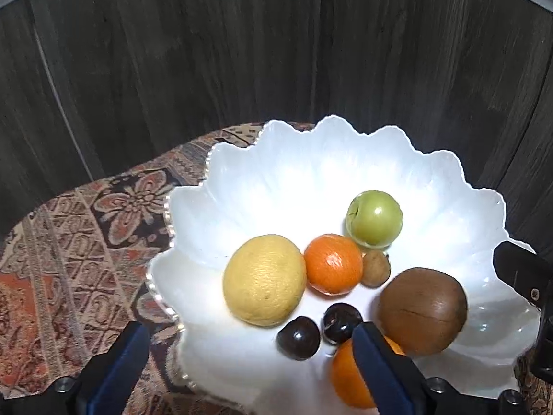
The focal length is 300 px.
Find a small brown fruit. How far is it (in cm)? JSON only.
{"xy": [376, 269], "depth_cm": 20.2}
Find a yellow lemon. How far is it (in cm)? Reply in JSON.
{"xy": [264, 280], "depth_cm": 17.1}
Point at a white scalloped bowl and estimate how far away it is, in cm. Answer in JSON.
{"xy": [302, 170], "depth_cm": 26.8}
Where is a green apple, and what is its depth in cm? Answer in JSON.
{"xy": [375, 219], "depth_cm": 20.6}
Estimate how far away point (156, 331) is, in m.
0.209
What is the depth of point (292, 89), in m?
0.499
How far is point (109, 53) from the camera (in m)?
0.289
